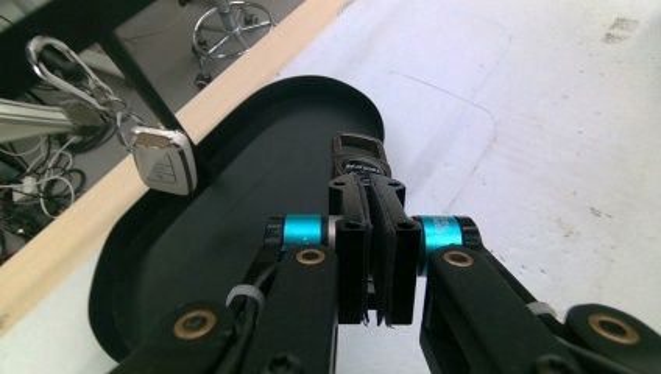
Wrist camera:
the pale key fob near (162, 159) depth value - 22.8 centimeters
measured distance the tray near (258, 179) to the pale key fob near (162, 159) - 10.7 centimeters
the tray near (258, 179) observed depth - 32.5 centimeters
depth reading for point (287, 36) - 45.4 centimeters
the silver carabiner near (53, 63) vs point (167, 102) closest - the silver carabiner near (53, 63)
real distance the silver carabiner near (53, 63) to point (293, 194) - 19.5 centimeters
